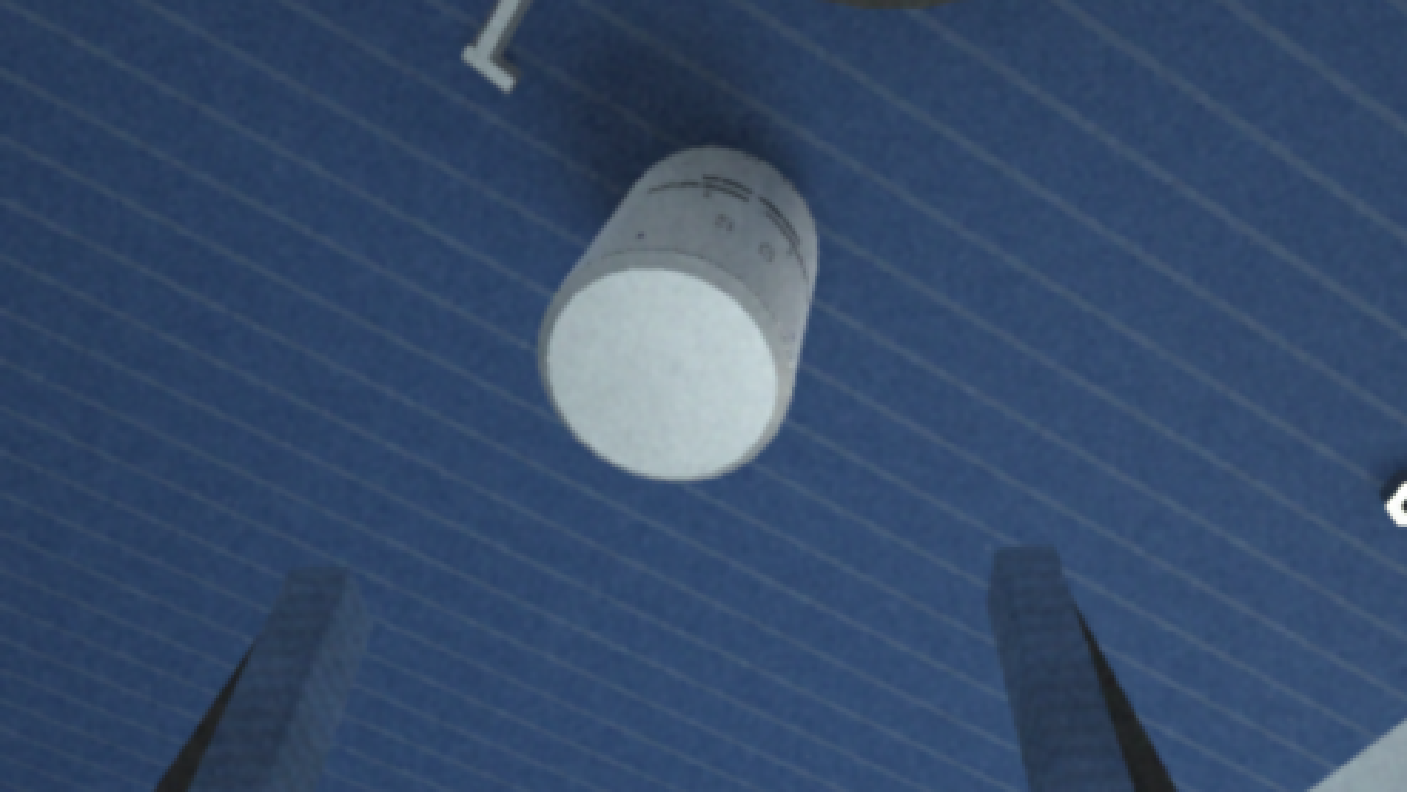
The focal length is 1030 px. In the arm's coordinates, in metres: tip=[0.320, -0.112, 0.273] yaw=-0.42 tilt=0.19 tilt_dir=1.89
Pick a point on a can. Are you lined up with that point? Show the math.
Can: at (684, 317)
Going straight down, the gripper lands at: (836, 57)
Offset right in the image ~ -0.035 m
Offset up in the image ~ -0.046 m
Image right, in the arm's axes = (cos(yaw), sin(yaw)) = (cos(-0.42), sin(-0.42)) = (0.913, -0.408)
Image up, in the arm's axes = (-sin(yaw), cos(yaw)) = (0.408, 0.913)
Move = offset right * image right + offset up * image up = -0.035 * (0.913, -0.408) + (-0.046) * (0.408, 0.913) = (-0.051, -0.028) m
Target = tip + move = (0.320, -0.112) + (-0.051, -0.028) = (0.269, -0.140) m
Length of the move = sqrt((-0.051)**2 + (-0.028)**2) = 0.058 m
Lined up (within 0.02 m)? 0.058 >= 0.02, so no
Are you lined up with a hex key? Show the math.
Hex key: at (505, 24)
Going straight down, the gripper lands at: (836, 57)
Offset right in the image ~ -0.109 m
Offset up in the image ~ 0.011 m
Image right, in the arm's axes = (cos(yaw), sin(yaw)) = (cos(-0.42), sin(-0.42)) = (0.913, -0.408)
Image up, in the arm's axes = (-sin(yaw), cos(yaw)) = (0.408, 0.913)
Move = offset right * image right + offset up * image up = -0.109 * (0.913, -0.408) + 0.011 * (0.408, 0.913) = (-0.095, 0.055) m
Target = tip + move = (0.320, -0.112) + (-0.095, 0.055) = (0.225, -0.057) m
Length of the move = sqrt((-0.095)**2 + 0.055**2) = 0.110 m
Lined up (within 0.02 m)? 0.110 >= 0.02, so no
